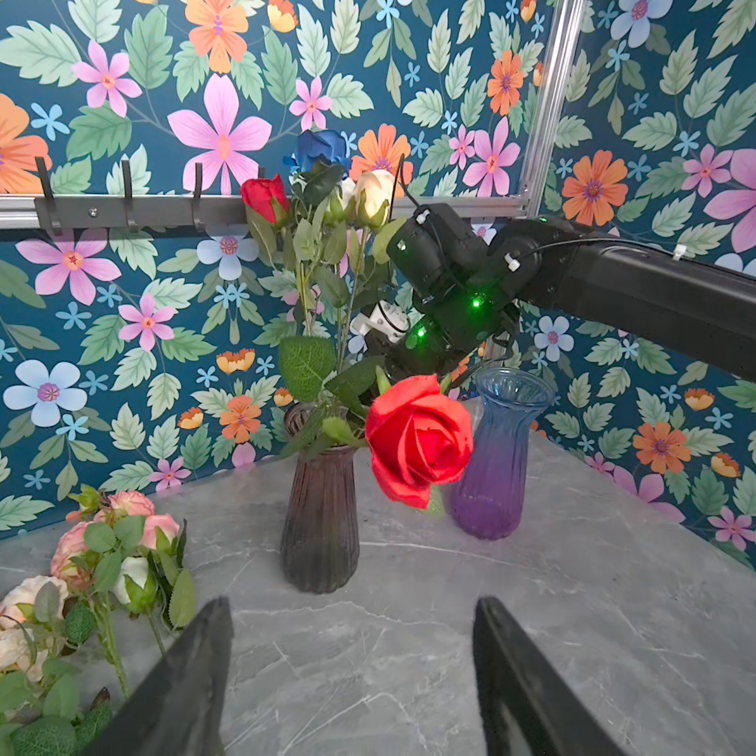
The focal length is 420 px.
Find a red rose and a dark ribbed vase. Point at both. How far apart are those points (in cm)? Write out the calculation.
Red rose: at (263, 197), depth ≈ 47.7 cm
Dark ribbed vase: at (319, 548), depth ≈ 51.5 cm
Offset in the image plane ≈ 38.8 cm
Depth offset = 51.5 − 47.7 = 3.8 cm
Total distance = √(offset in the image plane² + depth offset²) = √(38.8² + 3.8²) = 39.0 cm
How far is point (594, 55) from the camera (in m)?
0.72
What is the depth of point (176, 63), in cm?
47.9
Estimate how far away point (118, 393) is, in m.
0.59
